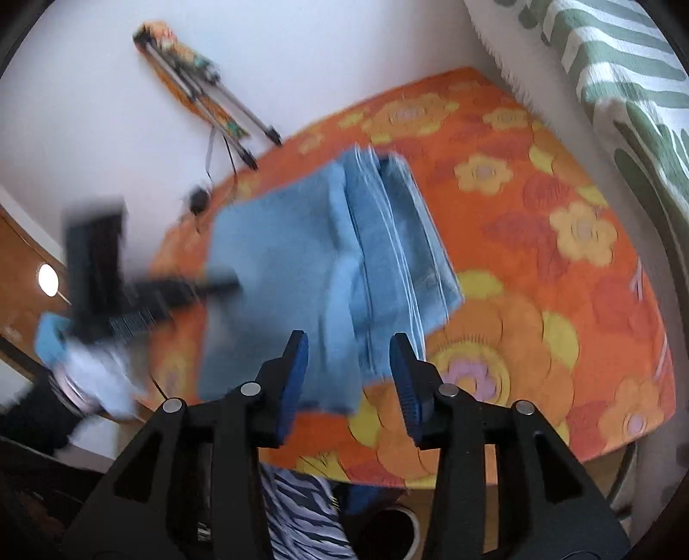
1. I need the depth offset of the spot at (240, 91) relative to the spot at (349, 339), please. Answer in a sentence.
Seen from the camera, the spot at (240, 91) lies further off than the spot at (349, 339) by about 29.1 centimeters.
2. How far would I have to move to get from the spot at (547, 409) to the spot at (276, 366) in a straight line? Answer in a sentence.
Taking depth into account, the spot at (547, 409) and the spot at (276, 366) are 16.9 centimeters apart.
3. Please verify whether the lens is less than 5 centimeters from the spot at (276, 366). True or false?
false
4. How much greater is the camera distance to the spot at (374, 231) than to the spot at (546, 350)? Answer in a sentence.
Behind the spot at (546, 350), at a greater camera distance, sits the spot at (374, 231), by 9.3 centimeters.
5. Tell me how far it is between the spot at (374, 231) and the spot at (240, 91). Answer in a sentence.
The direct distance between the spot at (374, 231) and the spot at (240, 91) works out to 54.4 centimeters.
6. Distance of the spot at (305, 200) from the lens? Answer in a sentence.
Along the camera's viewing axis, the spot at (305, 200) is 28.4 centimeters out.
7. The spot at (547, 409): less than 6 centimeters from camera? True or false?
false
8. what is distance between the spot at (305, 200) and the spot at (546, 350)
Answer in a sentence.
Going straight from the spot at (305, 200) to the spot at (546, 350) covers 26.9 centimeters.
